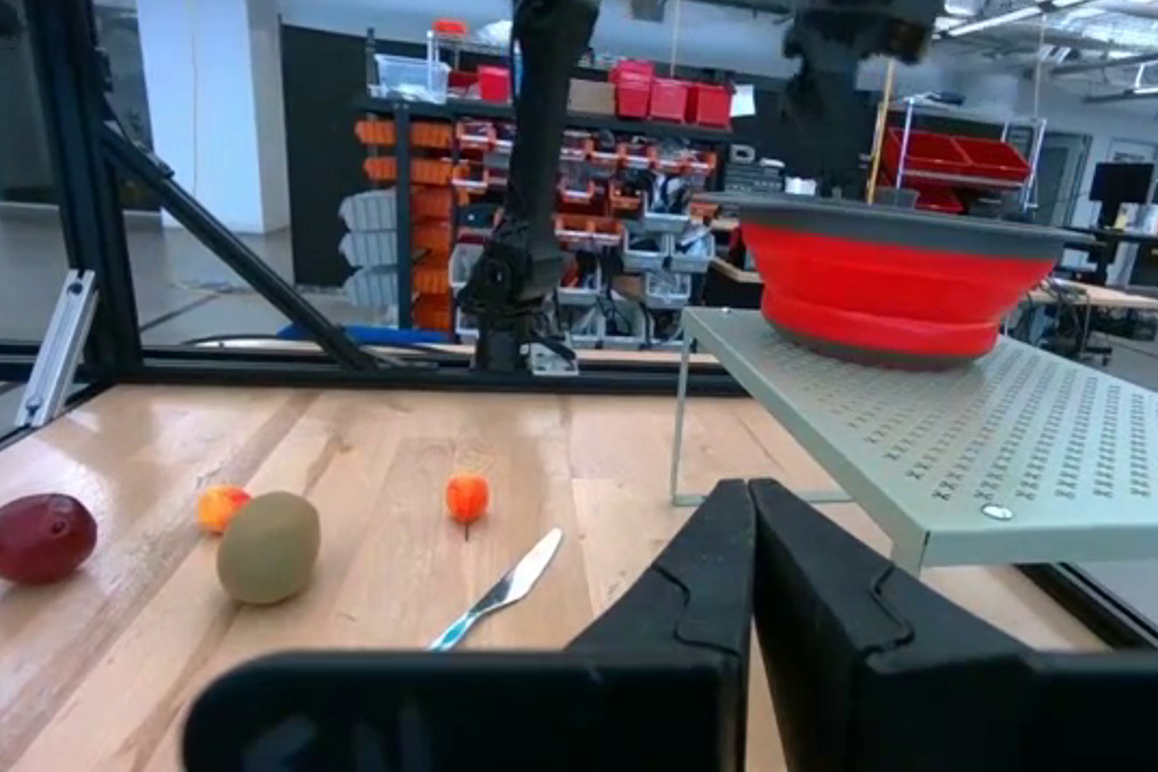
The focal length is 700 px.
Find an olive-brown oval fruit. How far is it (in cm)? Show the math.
Pixel: (268, 548)
Endpoints: (269, 494), (269, 602)
Size in pixels = 602 - 494 = 108 px
Actual size ≈ 6.0 cm
Distance from the camera = focal length * actual size / size in pixels = 700 * 6.0 / 108 = 38.9 cm
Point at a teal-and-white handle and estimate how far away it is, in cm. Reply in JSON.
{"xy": [460, 630], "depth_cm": 36.5}
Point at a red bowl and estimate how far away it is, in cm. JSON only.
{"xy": [895, 283], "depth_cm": 34.7}
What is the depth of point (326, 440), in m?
0.585
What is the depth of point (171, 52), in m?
4.453
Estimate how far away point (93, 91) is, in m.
0.588
